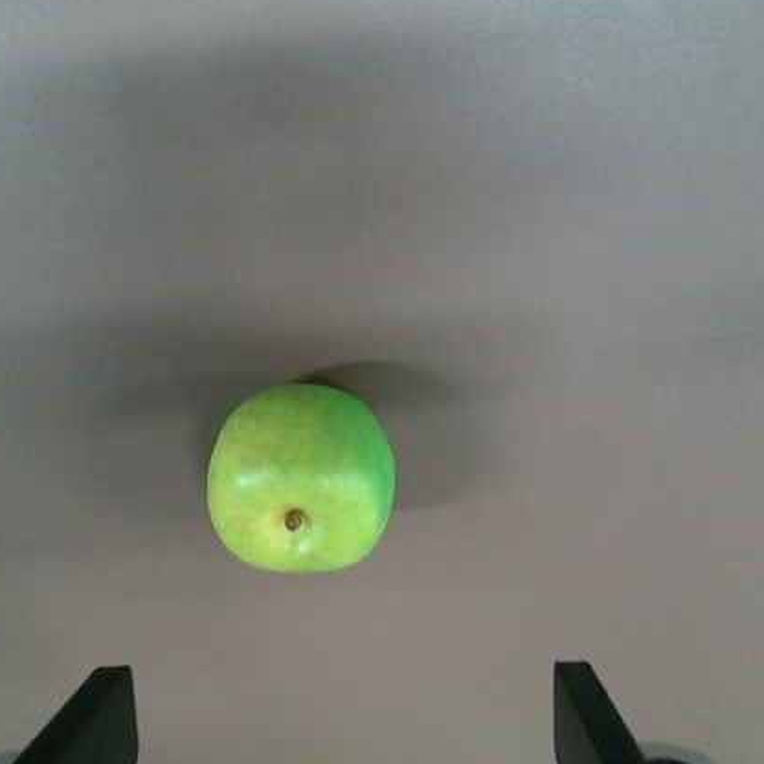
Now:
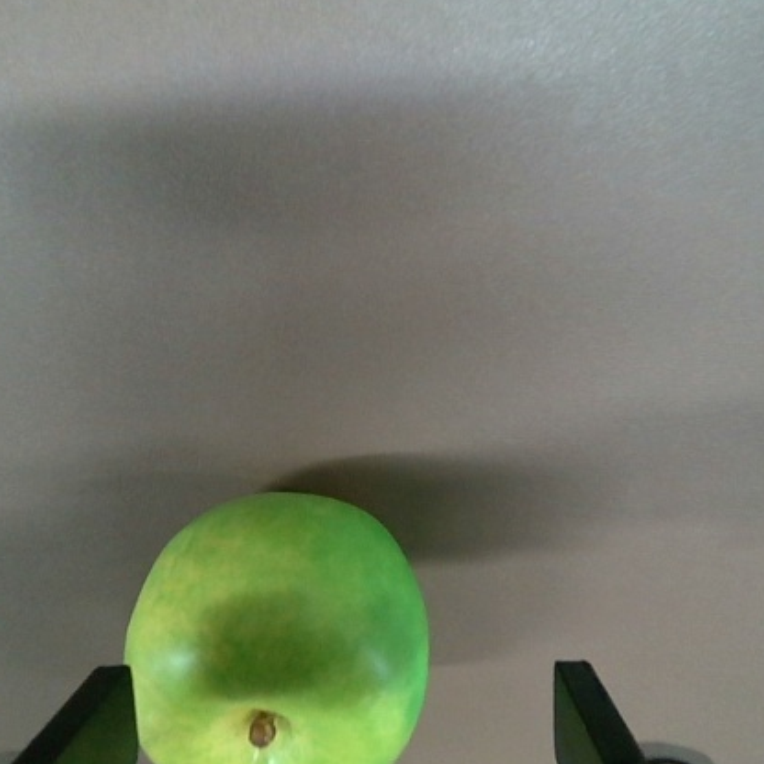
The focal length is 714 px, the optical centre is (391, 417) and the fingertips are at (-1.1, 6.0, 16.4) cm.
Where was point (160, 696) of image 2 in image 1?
[233, 496]
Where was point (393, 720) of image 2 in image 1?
[372, 514]
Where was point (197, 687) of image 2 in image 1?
[256, 492]
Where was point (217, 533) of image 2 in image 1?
[265, 403]
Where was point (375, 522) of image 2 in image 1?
[362, 403]
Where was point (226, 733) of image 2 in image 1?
[272, 522]
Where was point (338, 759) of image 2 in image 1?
[338, 537]
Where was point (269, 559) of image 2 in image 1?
[298, 418]
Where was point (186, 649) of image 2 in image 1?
[249, 469]
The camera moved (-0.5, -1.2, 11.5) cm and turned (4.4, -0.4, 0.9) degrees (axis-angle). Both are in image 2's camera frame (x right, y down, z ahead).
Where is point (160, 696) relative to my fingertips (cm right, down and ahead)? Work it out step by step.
In image 1: (233, 496)
Lens distortion: small
Corrected for the turn = (233, 496) rotated by (-4.4, 0.4, -0.9) degrees = (238, 554)
Shift in y = 554 - 696 = -142 px
Pixels from centre = 554 - 417 = 137 px
Depth = (focal length × move down - pixels from centre × move ahead) / shift = (714 × (-1.2) - 137 × 11.5) / (-142) = (-856.8 - 1575.5) / (-142) = -2432.3 / (-142) = 17.1 cm
Right of the camera = (x - centre x) × depth / focal length = (160 - 391) × 17.1 / 714 = -5.5 cm
Down from the camera = (y - centre y) × depth / focal length = (696 - 417) × 17.1 / 714 = 6.7 cm
From the fingertips = (right, down, depth) - fingertips = (-5.5, 6.7, 17.1) - (-1.1, 6.0, 16.4) = (-4.4, 0.7, 0.7) cm
Would the fingertips close on that exact spot? maybe
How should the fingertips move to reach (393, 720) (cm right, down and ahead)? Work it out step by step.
In image 1: (372, 514)
Lens distortion: small
Corrected for the turn = (372, 514) rotated by (-4.4, 0.4, -0.9) degrees = (379, 571)
Shift in y = 571 - 720 = -149 px
Pixels from centre = 571 - 417 = 154 px
Depth = (focal length × move down - pixels from centre × move ahead) / shift = (714 × (-1.2) - 154 × 11.5) / (-149) = (-856.8 - 1771) / (-149) = -2627.8 / (-149) = 17.6 cm
Right of the camera = (x - centre x) × depth / focal length = (393 - 391) × 17.6 / 714 = 0.0 cm
Down from the camera = (y - centre y) × depth / focal length = (720 - 417) × 17.6 / 714 = 7.5 cm
From the fingertips = (right, down, depth) - fingertips = (0.0, 7.5, 17.6) - (-1.1, 6.0, 16.4) = (1.1, 1.5, 1.2) cm
Would the fingertips close on that exact spot? maybe
